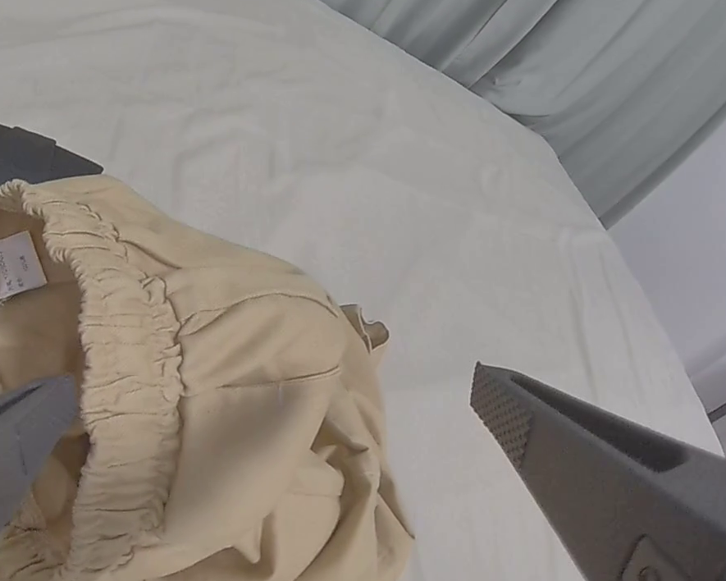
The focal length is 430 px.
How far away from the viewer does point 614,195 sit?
6.297 ft

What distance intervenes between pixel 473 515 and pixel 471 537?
0.062 feet

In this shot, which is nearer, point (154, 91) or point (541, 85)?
point (154, 91)

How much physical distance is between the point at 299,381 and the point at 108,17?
1.550 feet

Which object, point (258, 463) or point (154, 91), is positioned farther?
point (154, 91)

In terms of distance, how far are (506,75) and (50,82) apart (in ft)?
4.472

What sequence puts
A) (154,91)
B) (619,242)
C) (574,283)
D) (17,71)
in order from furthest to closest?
1. (619,242)
2. (574,283)
3. (154,91)
4. (17,71)

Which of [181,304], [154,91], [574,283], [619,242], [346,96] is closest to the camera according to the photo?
[181,304]

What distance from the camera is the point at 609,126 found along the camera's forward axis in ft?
5.199

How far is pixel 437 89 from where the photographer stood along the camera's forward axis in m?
1.034

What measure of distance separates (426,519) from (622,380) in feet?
1.774

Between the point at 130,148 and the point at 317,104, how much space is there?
1.036 feet

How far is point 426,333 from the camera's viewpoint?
16.99 inches

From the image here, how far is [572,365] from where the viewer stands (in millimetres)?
603

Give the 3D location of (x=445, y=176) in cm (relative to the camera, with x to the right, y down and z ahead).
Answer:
(13.9, -18.0, 69.0)

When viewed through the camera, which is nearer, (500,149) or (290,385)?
(290,385)

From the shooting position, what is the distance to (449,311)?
0.476 m

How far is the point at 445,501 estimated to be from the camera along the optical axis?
0.344 meters

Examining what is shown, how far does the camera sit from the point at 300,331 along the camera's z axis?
0.139 metres

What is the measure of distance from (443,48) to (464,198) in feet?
2.468

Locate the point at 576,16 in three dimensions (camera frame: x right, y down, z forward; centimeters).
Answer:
(71.5, -79.1, 111.2)

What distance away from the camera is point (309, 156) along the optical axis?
46.2 cm

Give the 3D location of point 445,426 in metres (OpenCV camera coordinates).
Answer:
(0.072, 0.119, 0.383)
